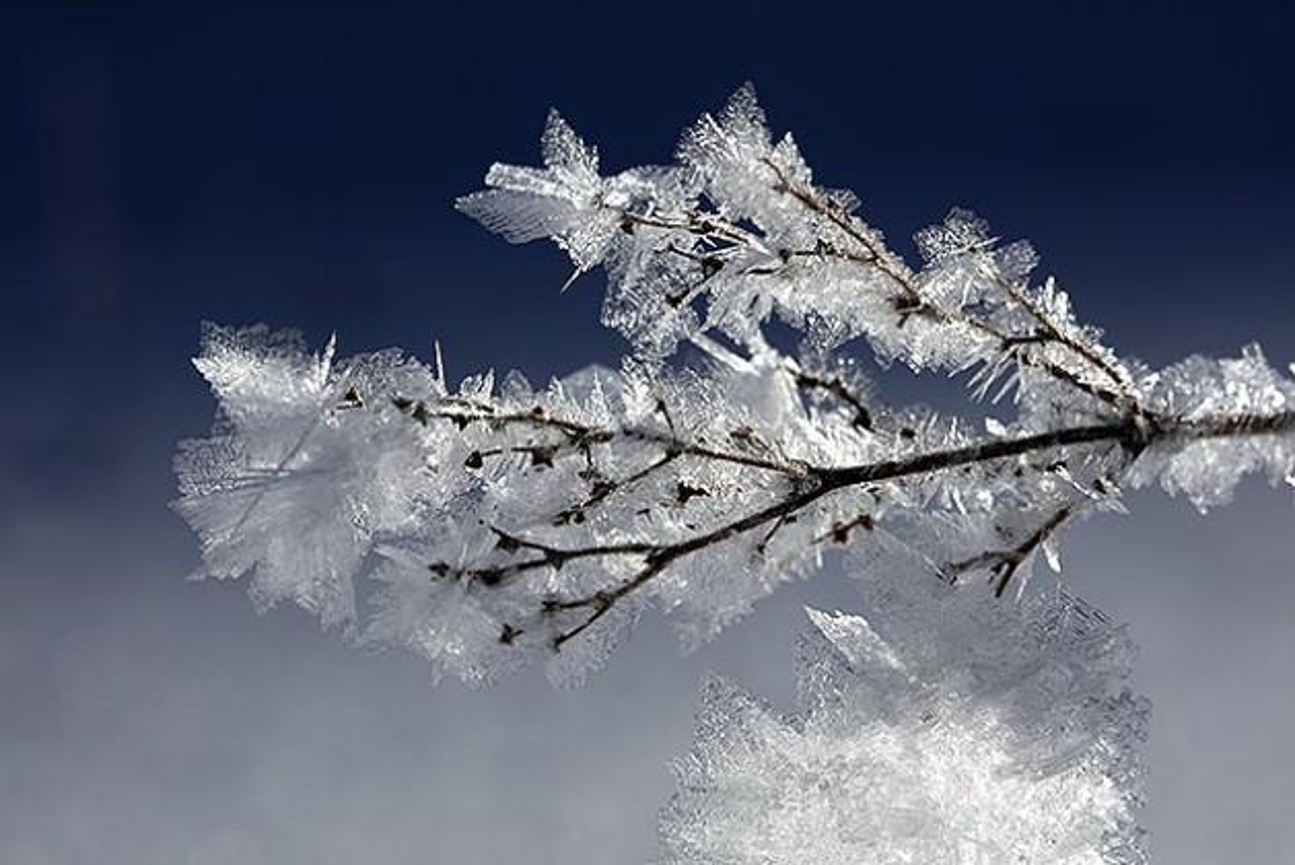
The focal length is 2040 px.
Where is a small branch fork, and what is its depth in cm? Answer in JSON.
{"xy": [898, 277], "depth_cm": 20.8}
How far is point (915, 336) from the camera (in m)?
0.21
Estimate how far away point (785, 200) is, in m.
0.21
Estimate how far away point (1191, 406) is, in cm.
19.3
